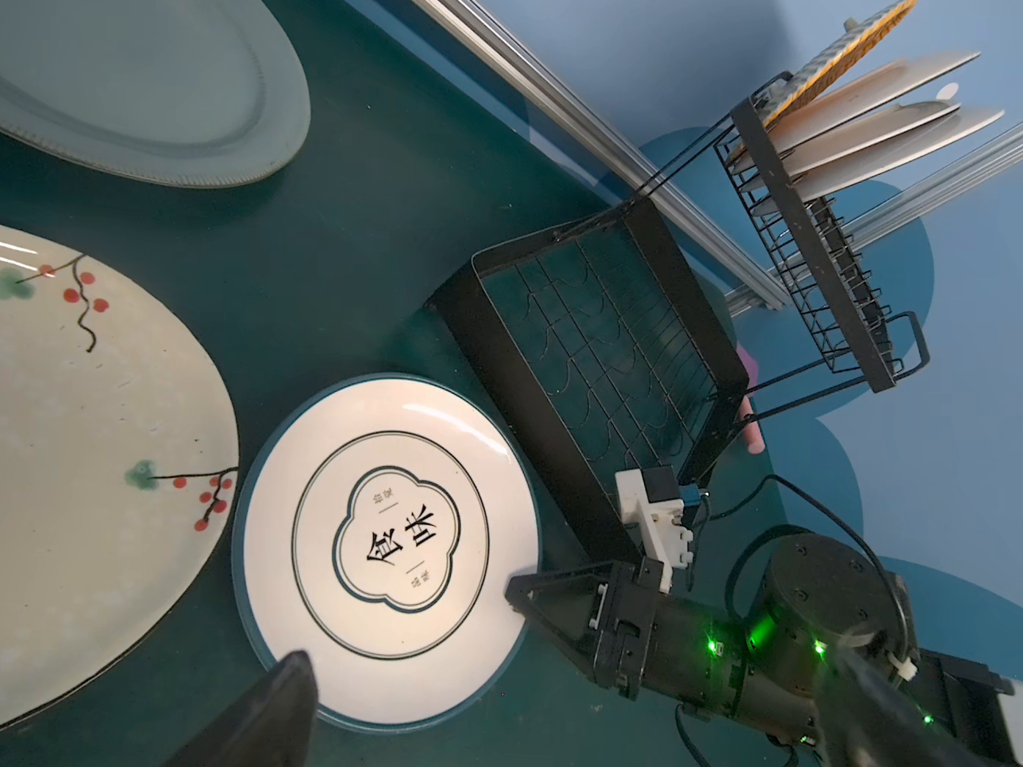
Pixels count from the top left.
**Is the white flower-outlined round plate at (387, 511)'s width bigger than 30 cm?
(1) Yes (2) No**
2

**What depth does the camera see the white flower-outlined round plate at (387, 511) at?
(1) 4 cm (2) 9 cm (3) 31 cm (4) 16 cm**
3

